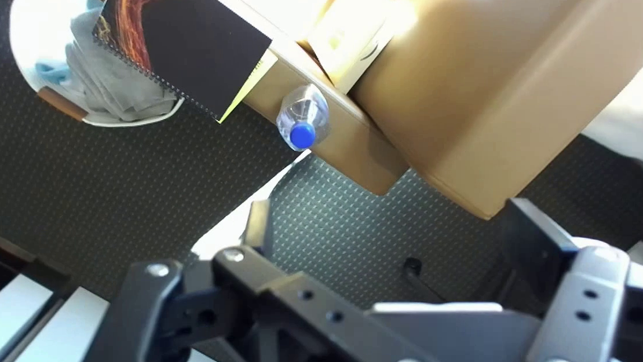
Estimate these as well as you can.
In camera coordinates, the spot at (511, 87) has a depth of 52.0 centimetres.
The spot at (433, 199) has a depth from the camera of 150.2 centimetres.
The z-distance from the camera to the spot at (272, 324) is 9.2 centimetres.
